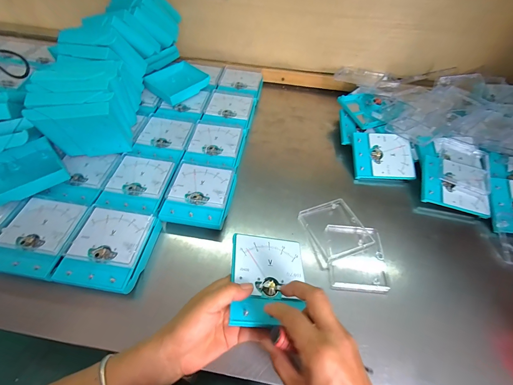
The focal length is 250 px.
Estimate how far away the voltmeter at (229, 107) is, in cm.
56.7
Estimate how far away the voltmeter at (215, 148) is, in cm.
49.3
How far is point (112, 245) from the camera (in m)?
0.346
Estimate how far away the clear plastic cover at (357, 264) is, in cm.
38.4
